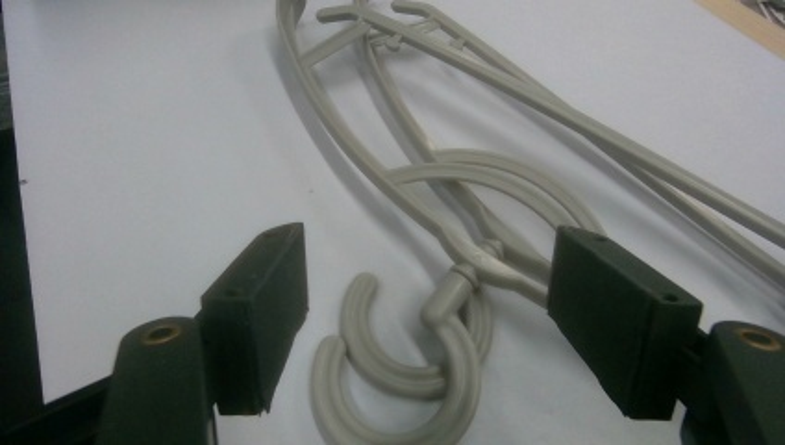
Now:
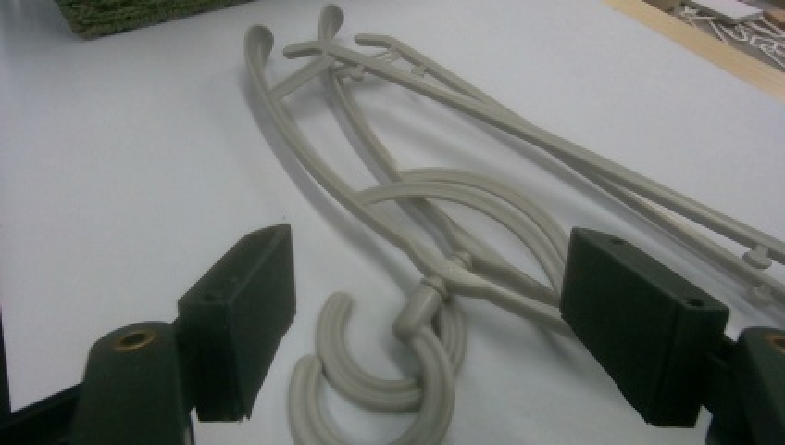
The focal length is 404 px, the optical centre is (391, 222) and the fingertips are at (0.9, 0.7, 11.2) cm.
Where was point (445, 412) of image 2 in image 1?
[469, 404]
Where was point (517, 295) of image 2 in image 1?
[546, 288]
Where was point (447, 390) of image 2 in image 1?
[472, 381]
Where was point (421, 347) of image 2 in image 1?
[447, 336]
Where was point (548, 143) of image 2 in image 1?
[583, 126]
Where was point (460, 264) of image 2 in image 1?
[491, 252]
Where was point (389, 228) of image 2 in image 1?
[420, 211]
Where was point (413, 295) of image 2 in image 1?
[442, 283]
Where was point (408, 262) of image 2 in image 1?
[438, 247]
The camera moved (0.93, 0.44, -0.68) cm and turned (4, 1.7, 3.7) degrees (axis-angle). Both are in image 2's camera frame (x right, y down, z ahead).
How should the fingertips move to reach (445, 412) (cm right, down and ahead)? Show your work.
Same point in image 1: (469, 404)
Lens distortion: small
Corrected for the turn = (469, 404) rotated by (-4, -1.7, -3.7) degrees = (472, 433)
Parallax in x = 472 − 445 = 27 px
Pixels from centre = 472 − 391 = 81 px
Depth = (focal length × move right − pixels from centre × move ahead) / parallax = (404 × 0.93 − 81 × (-0.68)) / 27 = (375.72 − (-55.08)) / 27 = 430.8 / 27 = 16.0 cm
Right of the camera = (x − centre x) × depth / focal length = (445 − 391) × 16.0 / 404 = 2.1 cm
Down from the camera = (y − centre y) × depth / focal length = (412 − 222) × 16.0 / 404 = 7.5 cm
Offset = (right, down, depth) − fingertips = (2.1, 7.5, 16.0) − (0.9, 0.7, 11.2) = (1.2, 6.8, 4.8) cm
Between the fingers? no
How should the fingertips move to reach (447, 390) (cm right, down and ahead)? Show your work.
Same point in image 1: (472, 381)
Lens distortion: small
Corrected for the turn = (472, 381) rotated by (-4, -1.7, -3.7) degrees = (473, 408)
Parallax in x = 473 − 447 = 26 px
Pixels from centre = 473 − 391 = 82 px
Depth = (focal length × move right − pixels from centre × move ahead) / parallax = (404 × 0.93 − 82 × (-0.68)) / 26 = (375.72 − (-55.76)) / 26 = 431.48 / 26 = 16.6 cm
Right of the camera = (x − centre x) × depth / focal length = (447 − 391) × 16.6 / 404 = 2.3 cm
Down from the camera = (y − centre y) × depth / focal length = (390 − 222) × 16.6 / 404 = 6.9 cm
Offset = (right, down, depth) − fingertips = (2.3, 6.9, 16.6) − (0.9, 0.7, 11.2) = (1.4, 6.2, 5.4) cm
Between the fingers? no
